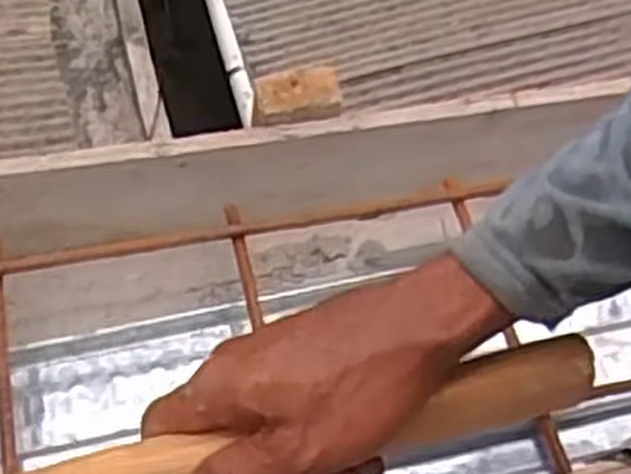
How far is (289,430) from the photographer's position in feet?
1.314

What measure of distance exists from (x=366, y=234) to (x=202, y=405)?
315 millimetres

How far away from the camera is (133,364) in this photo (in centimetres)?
66.6

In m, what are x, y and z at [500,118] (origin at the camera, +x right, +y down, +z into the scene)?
(0.123, -0.079, 0.662)

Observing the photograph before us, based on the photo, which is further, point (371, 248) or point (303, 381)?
point (371, 248)

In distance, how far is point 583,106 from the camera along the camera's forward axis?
677 mm

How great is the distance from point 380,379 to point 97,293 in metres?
0.319

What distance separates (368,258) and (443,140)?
100mm

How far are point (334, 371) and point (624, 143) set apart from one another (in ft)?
0.490

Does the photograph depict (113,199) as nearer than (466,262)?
No

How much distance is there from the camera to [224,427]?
42.5cm

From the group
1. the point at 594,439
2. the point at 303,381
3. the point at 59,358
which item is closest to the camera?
the point at 303,381

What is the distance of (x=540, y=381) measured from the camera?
1.497 feet

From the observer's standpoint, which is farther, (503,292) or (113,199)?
(113,199)

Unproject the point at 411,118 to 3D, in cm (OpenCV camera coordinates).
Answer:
(6.2, -7.7, 64.8)

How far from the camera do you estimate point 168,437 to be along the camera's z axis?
0.431 m

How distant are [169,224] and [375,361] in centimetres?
31.9

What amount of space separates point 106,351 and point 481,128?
0.291 meters

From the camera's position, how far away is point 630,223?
40.1 centimetres

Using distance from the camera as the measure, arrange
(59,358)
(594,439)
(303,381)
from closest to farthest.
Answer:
(303,381) < (594,439) < (59,358)

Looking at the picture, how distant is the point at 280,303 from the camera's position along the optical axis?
673 mm

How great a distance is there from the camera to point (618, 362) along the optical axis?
0.609 metres

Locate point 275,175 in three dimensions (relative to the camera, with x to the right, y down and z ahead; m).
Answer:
(-0.027, -0.041, 0.663)
